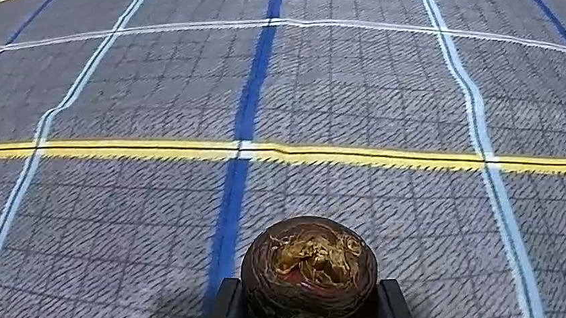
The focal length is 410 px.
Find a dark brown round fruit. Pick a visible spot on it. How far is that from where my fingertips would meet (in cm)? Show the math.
Where the fingertips would meet: pixel (310, 299), depth ≈ 12.9 cm
Dark brown round fruit: pixel (310, 277), depth ≈ 10.6 cm
Ahead = object depth − fingertip depth = 10.6 − 12.9 = -2.3 cm
Right of the fingertips ≈ 0.0 cm
Down from the fingertips ≈ -1.2 cm
Distance = √(ahead² + right² + down²) = √((-2.3)² + 0.0² + (-1.2)²) = 2.6 cm
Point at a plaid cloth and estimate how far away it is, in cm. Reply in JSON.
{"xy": [110, 106], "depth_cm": 18.9}
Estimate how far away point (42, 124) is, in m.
0.182
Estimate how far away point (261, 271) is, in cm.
10.8
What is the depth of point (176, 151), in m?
0.168
